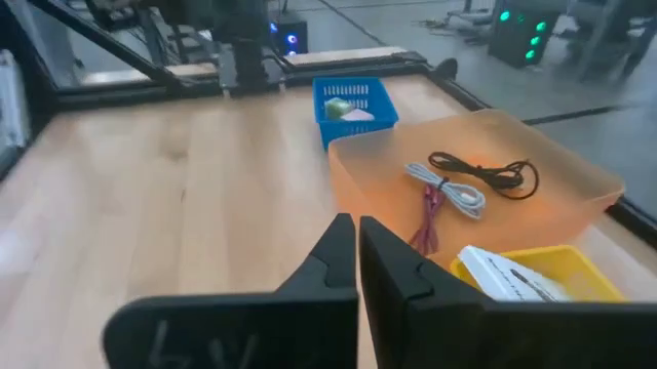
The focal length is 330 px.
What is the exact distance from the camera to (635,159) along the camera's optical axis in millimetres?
2029

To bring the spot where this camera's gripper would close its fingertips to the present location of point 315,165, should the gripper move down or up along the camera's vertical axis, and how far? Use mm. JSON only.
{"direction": "up", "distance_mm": 42}

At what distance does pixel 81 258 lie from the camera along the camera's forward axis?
333 mm

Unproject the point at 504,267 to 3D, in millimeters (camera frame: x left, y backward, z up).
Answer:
(-128, -239, -61)

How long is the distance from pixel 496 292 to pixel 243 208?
278 mm

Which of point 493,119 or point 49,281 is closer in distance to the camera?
point 49,281

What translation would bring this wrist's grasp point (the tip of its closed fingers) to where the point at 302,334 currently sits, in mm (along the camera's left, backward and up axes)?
(13, 73, 2)

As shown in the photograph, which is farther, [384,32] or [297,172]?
[384,32]

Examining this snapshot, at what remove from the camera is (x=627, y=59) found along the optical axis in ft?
10.11

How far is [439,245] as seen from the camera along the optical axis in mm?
347

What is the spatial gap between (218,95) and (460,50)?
11.647ft

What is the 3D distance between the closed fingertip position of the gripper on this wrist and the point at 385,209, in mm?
290

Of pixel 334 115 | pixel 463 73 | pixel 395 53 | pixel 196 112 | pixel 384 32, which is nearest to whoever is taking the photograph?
pixel 334 115

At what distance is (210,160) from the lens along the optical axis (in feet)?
1.54

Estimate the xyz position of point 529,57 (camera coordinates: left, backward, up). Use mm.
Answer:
(-1895, -3105, 1172)

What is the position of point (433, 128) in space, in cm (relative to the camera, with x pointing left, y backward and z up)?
(-13.9, -43.4, 7.0)

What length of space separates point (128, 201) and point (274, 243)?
0.646 feet

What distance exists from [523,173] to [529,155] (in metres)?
0.03

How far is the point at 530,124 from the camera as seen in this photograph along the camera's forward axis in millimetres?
2342

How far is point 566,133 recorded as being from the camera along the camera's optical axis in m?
2.27

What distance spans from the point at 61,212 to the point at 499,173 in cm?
52.9

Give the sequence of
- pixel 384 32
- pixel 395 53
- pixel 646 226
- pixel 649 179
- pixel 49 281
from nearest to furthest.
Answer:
pixel 49 281, pixel 646 226, pixel 395 53, pixel 649 179, pixel 384 32

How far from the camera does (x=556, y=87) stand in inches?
110.74

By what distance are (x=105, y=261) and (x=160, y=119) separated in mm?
307

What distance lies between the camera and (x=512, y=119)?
435mm

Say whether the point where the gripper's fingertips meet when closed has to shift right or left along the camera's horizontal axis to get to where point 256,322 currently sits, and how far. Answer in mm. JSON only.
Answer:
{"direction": "left", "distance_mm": 18}

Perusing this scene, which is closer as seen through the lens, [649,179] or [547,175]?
[547,175]
